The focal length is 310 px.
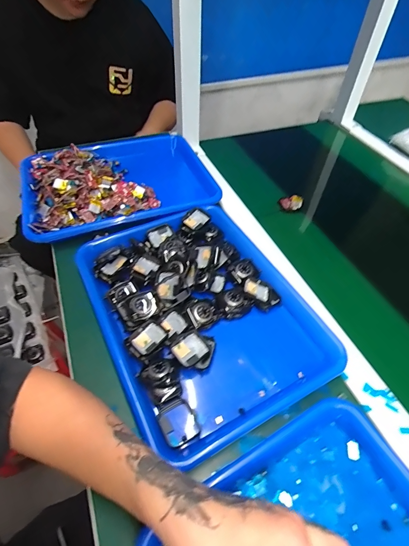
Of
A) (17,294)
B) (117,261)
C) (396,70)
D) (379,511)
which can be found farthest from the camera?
(396,70)

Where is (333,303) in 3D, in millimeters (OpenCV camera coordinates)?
(427, 101, 1019)

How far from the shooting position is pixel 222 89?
1213mm

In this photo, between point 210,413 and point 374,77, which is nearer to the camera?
point 210,413

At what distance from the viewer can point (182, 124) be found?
25.39 inches

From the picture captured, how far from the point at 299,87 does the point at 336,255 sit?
776 millimetres

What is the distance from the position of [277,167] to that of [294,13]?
0.558 metres

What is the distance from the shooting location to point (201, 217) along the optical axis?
50.9cm

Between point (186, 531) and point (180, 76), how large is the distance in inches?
26.22

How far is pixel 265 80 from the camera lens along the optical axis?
1218 mm

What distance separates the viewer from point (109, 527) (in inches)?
10.66

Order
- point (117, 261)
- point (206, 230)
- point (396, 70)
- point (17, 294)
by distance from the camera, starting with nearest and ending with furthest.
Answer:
point (117, 261) → point (206, 230) → point (17, 294) → point (396, 70)

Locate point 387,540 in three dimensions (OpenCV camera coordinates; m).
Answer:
(0.163, 0.238, 0.274)

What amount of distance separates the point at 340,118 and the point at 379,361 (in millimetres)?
720

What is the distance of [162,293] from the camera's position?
426 mm

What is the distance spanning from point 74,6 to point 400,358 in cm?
125.4

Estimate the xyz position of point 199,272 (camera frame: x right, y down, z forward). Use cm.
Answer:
(-0.6, -0.1, 43.6)

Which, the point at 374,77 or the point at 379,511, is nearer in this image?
the point at 379,511

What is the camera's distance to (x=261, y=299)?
420mm

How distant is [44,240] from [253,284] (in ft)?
1.062

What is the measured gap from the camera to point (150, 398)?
33.9cm

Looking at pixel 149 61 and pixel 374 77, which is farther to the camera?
pixel 374 77

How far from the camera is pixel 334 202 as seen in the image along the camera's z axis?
93.7 cm
